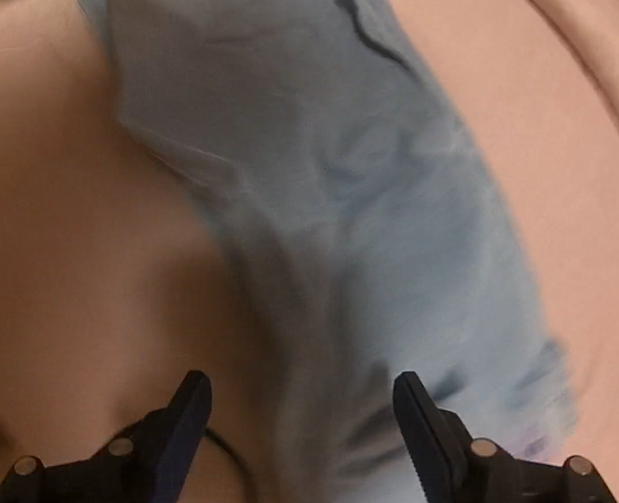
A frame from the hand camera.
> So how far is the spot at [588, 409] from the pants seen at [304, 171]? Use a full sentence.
The spot at [588, 409] and the pants seen at [304, 171] sit about 0.292 m from each other.
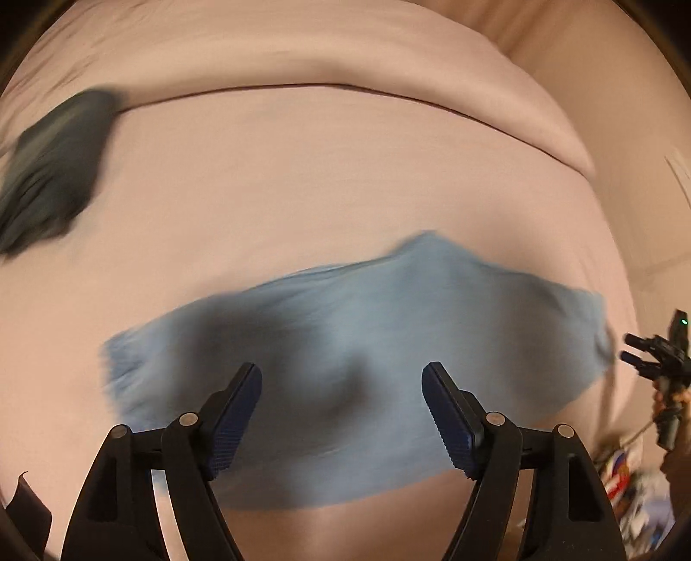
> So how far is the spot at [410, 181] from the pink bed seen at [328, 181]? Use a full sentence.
The spot at [410, 181] and the pink bed seen at [328, 181] sit about 0.095 m from each other.
